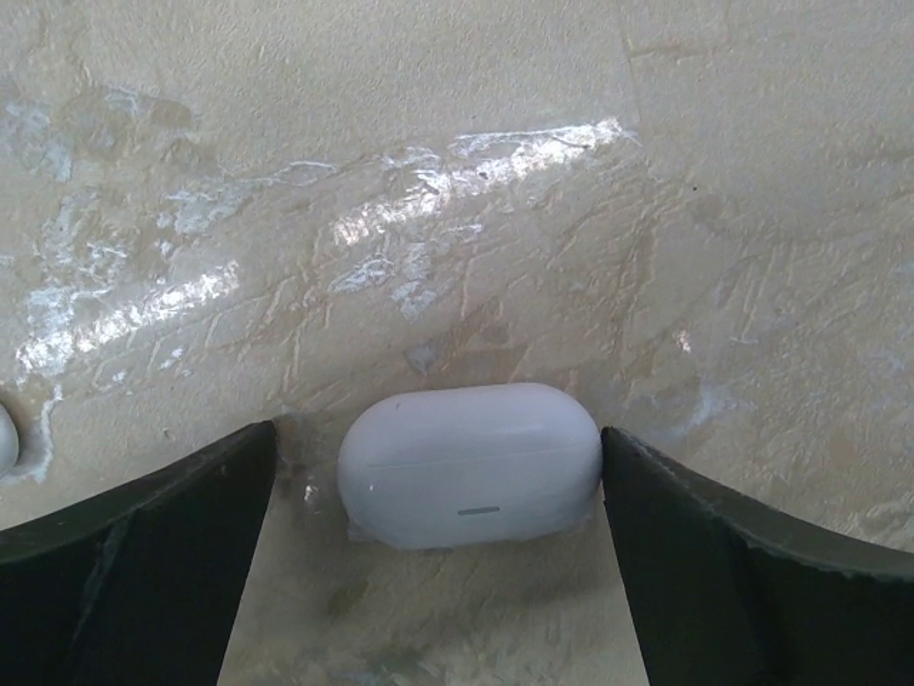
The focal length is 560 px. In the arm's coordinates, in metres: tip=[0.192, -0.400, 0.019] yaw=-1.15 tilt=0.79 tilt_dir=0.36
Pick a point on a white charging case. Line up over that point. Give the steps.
White charging case: at (454, 468)
Going straight down, the gripper lands at: (435, 439)
Error right in the picture ≈ 0.004 m
Error up in the picture ≈ -0.003 m
Picture right, in the arm's axes = (cos(yaw), sin(yaw)) = (cos(-1.15), sin(-1.15)) = (0.408, -0.913)
Picture up, in the arm's axes = (-sin(yaw), cos(yaw)) = (0.913, 0.408)
Move = error right × picture right + error up × picture up = 0.004 × (0.408, -0.913) + (-0.003) × (0.913, 0.408) = (-0.001, -0.005) m
New position = tip + move = (0.192, -0.400) + (-0.001, -0.005) = (0.191, -0.405) m
Length of the move = √((-0.001)² + (-0.005)²) = 0.005 m
Lined up already (within 0.02 m)? 0.005 < 0.02, so yes
